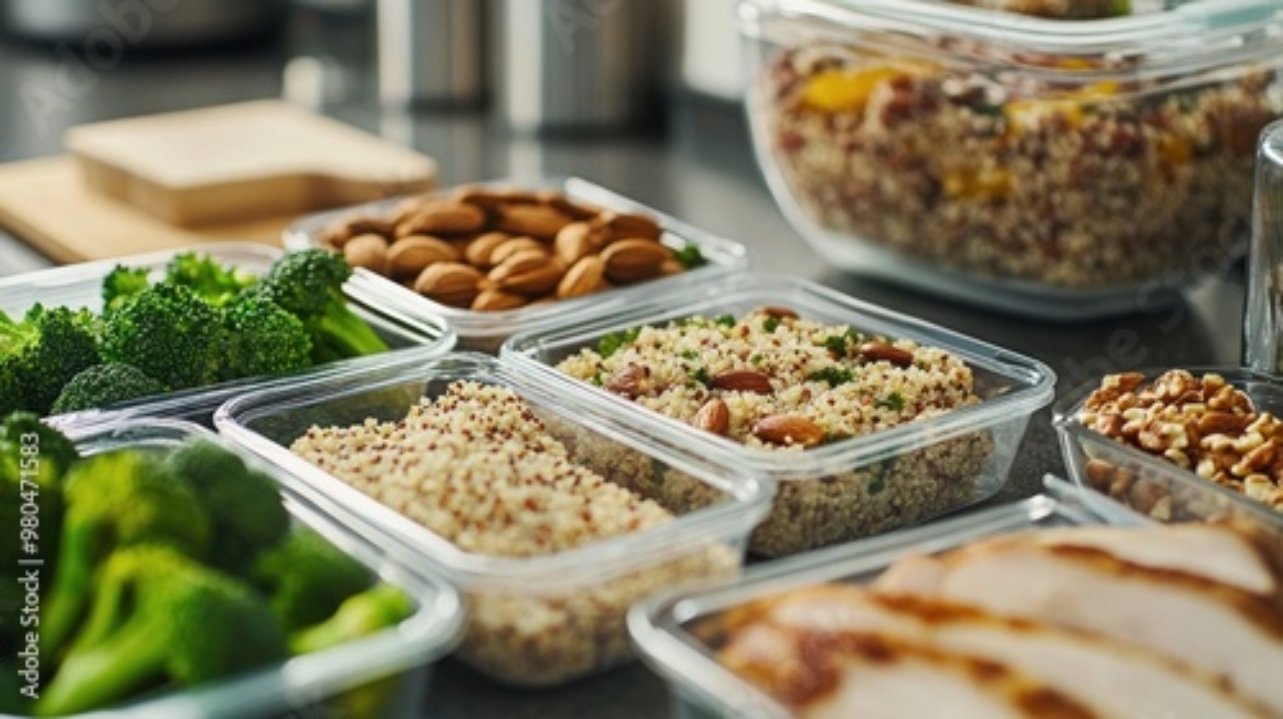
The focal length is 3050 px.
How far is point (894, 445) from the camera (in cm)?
85.8
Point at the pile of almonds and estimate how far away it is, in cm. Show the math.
Location: (504, 247)
Edges: (324, 240), (676, 255)
Size in the image = √((676 - 324)² + (255 - 240)²) = 352 px
True size ≈ 12.1 cm
Depth = focal length · true size / size in the image = 3050 · 12.1 / 352 = 104.8 cm
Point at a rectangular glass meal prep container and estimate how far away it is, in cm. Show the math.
Location: (509, 589)
Edges: (227, 404), (735, 573)
Size in the image = √((735 - 227)² + (573 - 404)²) = 535 px
True size ≈ 13.8 cm
Depth = focal length · true size / size in the image = 3050 · 13.8 / 535 = 78.7 cm
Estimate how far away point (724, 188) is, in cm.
130.5
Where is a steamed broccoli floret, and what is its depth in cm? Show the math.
Location: (114, 525)
Edges: (42, 653), (165, 468)
Size in the image = √((165 - 42)² + (653 - 468)²) = 222 px
True size ≈ 5.6 cm
Depth = focal length · true size / size in the image = 3050 · 5.6 / 222 = 76.9 cm
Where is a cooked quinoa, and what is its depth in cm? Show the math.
Location: (517, 514)
Edges: (311, 427), (635, 602)
Size in the image = √((635 - 311)² + (602 - 427)²) = 368 px
True size ≈ 9.8 cm
Depth = focal length · true size / size in the image = 3050 · 9.8 / 368 = 81.2 cm
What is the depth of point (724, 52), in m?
1.37
